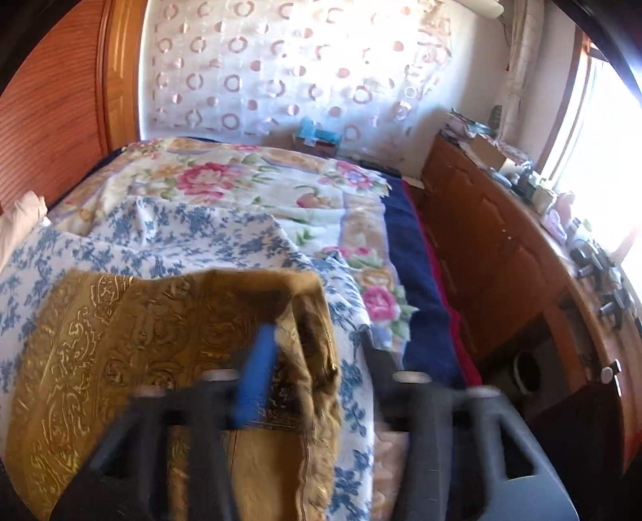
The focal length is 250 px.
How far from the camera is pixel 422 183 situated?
1810 millimetres

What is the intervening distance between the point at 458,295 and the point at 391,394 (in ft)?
4.640

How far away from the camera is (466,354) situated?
523 millimetres

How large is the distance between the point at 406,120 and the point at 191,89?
166.5 cm

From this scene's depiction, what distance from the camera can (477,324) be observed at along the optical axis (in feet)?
3.346

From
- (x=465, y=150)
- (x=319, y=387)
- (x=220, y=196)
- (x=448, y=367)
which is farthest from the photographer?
(x=465, y=150)

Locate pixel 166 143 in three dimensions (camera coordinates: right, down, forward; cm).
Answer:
(-77.0, -64.3, 101.0)

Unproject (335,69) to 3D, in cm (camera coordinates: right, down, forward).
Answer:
(14.6, -136.2, 131.6)

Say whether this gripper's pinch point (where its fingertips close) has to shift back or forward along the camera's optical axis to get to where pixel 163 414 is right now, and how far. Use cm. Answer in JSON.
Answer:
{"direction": "back", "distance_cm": 7.7}

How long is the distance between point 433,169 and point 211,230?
1.738 metres

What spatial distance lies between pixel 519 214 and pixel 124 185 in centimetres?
169.9

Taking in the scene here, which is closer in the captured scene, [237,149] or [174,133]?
[237,149]

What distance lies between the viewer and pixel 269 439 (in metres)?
0.131

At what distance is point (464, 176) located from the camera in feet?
4.132

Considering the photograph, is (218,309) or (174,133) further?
(174,133)

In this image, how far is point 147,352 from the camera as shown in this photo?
150 mm

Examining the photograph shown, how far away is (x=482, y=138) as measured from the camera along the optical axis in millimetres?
1112

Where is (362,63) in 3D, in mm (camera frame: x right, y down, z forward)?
(332, -1396, 1253)

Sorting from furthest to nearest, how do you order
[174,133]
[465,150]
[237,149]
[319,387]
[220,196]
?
[174,133]
[465,150]
[237,149]
[220,196]
[319,387]

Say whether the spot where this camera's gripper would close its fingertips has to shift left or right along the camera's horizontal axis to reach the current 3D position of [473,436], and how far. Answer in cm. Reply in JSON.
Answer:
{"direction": "right", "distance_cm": 4.3}

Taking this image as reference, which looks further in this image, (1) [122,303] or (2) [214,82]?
(2) [214,82]

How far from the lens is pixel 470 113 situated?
1.395 metres

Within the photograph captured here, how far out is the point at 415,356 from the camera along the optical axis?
51.4cm

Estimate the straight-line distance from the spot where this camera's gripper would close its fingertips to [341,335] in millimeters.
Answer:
97

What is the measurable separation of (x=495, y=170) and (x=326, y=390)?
1.464 metres

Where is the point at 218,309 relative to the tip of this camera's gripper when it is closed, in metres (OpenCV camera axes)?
(-0.076, -0.002, 0.053)

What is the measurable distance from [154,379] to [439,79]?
6.892 ft
